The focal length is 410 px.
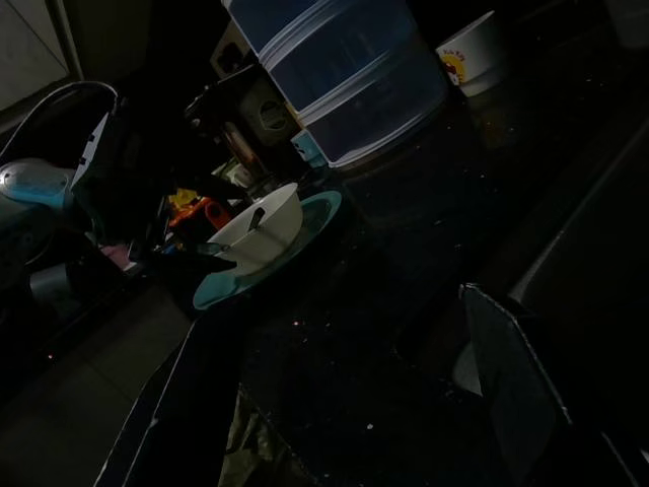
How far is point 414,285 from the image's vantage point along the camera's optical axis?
11.19 inches

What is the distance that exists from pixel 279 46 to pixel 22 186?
37.4 centimetres

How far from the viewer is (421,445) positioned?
0.567 ft

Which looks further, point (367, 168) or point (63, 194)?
point (367, 168)

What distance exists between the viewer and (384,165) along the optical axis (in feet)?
1.963

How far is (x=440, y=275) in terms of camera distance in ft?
0.908

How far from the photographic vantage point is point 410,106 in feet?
1.980

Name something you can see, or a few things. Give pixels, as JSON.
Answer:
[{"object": "clear lidded container", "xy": [341, 81]}]

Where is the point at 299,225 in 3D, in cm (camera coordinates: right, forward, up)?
(-3.3, 47.5, 0.8)

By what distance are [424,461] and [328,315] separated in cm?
16.5

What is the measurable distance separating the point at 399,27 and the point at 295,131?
38.9 centimetres

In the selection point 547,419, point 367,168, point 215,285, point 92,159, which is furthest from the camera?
point 367,168

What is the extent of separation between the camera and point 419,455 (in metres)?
0.169

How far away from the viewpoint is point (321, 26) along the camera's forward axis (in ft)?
1.839

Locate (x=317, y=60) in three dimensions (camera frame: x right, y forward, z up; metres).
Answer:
(-0.015, 0.582, 0.242)

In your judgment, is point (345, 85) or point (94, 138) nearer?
point (94, 138)

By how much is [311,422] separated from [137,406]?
0.179m

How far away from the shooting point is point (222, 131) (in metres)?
0.898
